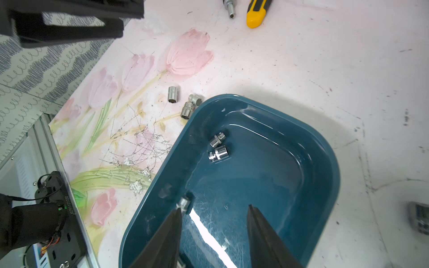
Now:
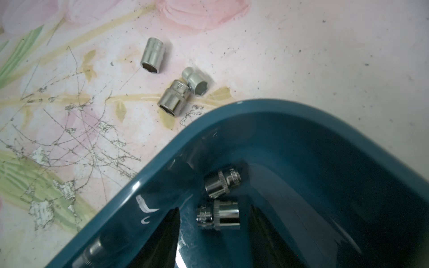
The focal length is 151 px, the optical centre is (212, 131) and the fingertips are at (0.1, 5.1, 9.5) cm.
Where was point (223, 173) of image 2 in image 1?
[216, 135]
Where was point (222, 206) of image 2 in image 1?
[218, 149]
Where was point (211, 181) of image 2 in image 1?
[212, 140]
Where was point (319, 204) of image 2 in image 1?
[263, 135]
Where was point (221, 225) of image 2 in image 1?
[221, 159]
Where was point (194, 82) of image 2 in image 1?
[195, 100]
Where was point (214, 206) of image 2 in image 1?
[215, 151]
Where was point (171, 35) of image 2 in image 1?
[179, 81]
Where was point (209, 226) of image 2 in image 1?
[215, 160]
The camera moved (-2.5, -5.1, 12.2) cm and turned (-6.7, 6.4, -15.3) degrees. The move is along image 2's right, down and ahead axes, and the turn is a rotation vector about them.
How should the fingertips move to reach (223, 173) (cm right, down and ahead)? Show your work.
Same point in image 1: (216, 135)
Lens distortion: small
Without the rotation = (216, 135) rotated by (6.7, -6.4, 15.3) degrees = (200, 116)
Disparity in y = 116 - 173 = -57 px
Pixels from centre = 116 - 131 = -15 px
Depth = (focal length × move down - pixels from centre × move ahead) / disparity = (151 × (-5.1) - (-15) × 12.2) / (-57) = (-770.1 - (-183)) / (-57) = -587.1 / (-57) = 10.3 cm
Right of the camera ≈ 0.8 cm
Down from the camera ≈ 2.7 cm
Offset = (right, down, depth) - fingertips = (0.8, 2.7, 10.3) - (0.1, 5.1, 9.5) = (0.7, -2.4, 0.8) cm
Is that point where the fingertips would close? no
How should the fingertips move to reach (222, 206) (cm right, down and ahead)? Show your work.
Same point in image 1: (218, 149)
Lens distortion: small
Without the rotation = (218, 149) rotated by (6.7, -6.4, 15.3) degrees = (199, 130)
Disparity in y = 130 - 206 = -76 px
Pixels from centre = 130 - 131 = -1 px
Depth = (focal length × move down - pixels from centre × move ahead) / disparity = (151 × (-5.1) - (-1) × 12.2) / (-76) = (-770.1 - (-12.2)) / (-76) = -757.9 / (-76) = 10.0 cm
Right of the camera ≈ 0.7 cm
Down from the camera ≈ 4.6 cm
Offset = (right, down, depth) - fingertips = (0.7, 4.6, 10.0) - (0.1, 5.1, 9.5) = (0.6, -0.5, 0.5) cm
Is that point where the fingertips would close? maybe
